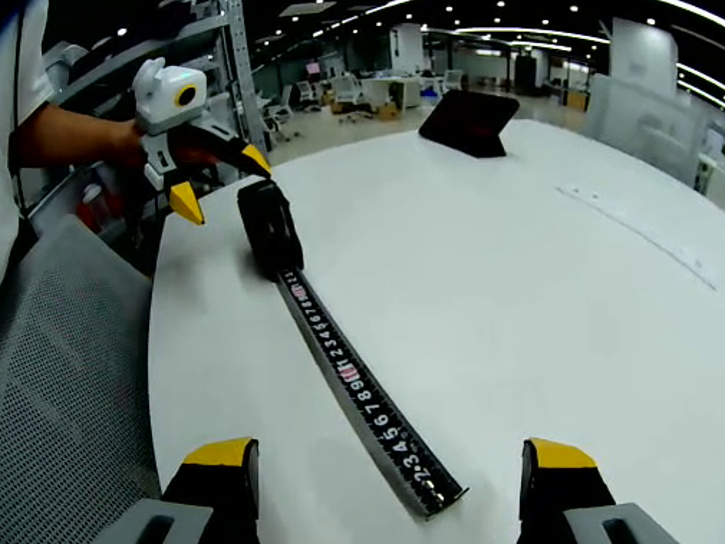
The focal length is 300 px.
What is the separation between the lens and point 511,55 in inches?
166.21

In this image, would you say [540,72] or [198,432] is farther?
[540,72]

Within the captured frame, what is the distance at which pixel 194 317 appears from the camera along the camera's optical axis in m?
0.265

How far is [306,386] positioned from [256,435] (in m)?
0.049

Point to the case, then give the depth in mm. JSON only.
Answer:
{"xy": [272, 226], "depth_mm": 265}

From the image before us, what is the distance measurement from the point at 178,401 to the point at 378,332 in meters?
0.170

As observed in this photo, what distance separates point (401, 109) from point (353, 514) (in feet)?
16.359

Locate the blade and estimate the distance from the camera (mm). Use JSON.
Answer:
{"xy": [365, 408], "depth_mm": 161}

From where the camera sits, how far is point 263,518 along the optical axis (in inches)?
4.83

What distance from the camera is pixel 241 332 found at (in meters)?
0.241

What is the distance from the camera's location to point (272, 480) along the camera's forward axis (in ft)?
0.467

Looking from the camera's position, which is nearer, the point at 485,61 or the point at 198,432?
the point at 198,432

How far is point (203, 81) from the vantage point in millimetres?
248

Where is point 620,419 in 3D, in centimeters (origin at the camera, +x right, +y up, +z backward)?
(17.1, -9.7, -13.0)

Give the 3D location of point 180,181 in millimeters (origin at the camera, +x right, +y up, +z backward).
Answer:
(-189, 95, -263)

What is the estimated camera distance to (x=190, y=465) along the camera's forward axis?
0.237 ft

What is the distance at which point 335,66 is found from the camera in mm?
4989

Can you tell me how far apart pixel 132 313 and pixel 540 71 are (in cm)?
656.9
